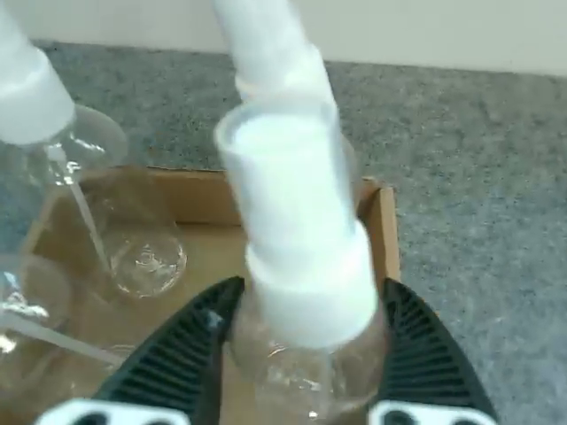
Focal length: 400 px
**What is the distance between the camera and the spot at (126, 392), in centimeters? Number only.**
7.8

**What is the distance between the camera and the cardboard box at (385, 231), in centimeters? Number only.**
16.6

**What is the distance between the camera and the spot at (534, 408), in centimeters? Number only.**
16.7

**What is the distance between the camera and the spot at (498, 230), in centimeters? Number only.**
21.1

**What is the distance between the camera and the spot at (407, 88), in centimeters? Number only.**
26.7

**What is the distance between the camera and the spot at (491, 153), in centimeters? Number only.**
23.8

